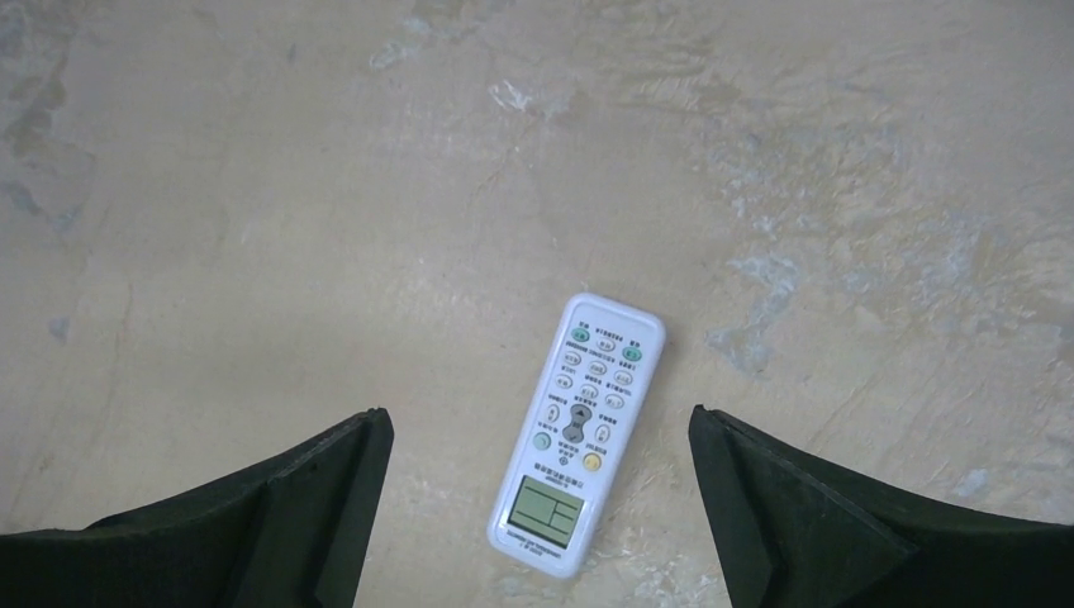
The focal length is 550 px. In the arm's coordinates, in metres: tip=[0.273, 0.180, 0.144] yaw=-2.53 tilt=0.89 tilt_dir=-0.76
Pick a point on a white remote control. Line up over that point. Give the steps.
White remote control: at (609, 336)
Going straight down, the gripper lands at: (600, 381)
Error right in the picture: about 0.004 m
Error up in the picture: about 0.021 m
Picture right, in the arm's axes = (cos(yaw), sin(yaw)) = (cos(-2.53), sin(-2.53)) = (-0.819, -0.574)
Picture up, in the arm's axes = (-sin(yaw), cos(yaw)) = (0.574, -0.819)
Move = error right * picture right + error up * picture up = 0.004 * (-0.819, -0.574) + 0.021 * (0.574, -0.819) = (0.009, -0.019) m
New position = tip + move = (0.273, 0.180) + (0.009, -0.019) = (0.282, 0.161) m
Distance to move = sqrt(0.009^2 + (-0.019)^2) = 0.021 m
Lined up before moving (within 0.02 m)? 0.021 >= 0.02, so no
